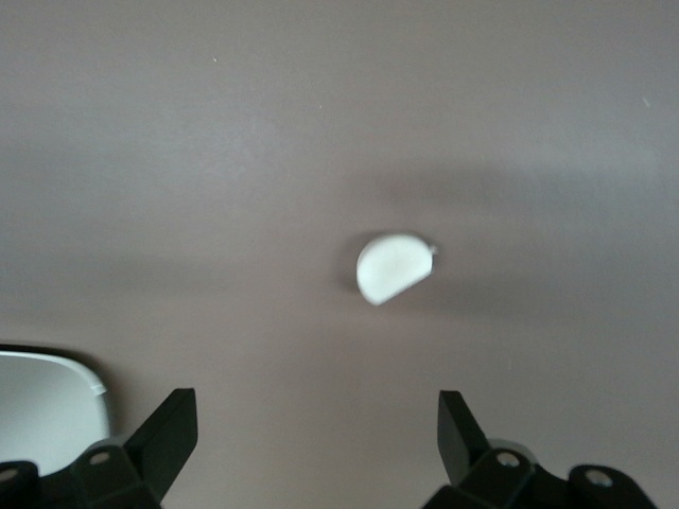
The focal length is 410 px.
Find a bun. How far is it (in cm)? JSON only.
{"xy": [395, 266], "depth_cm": 33.2}
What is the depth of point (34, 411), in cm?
33.4
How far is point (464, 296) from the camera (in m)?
0.364
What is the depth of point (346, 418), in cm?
39.2
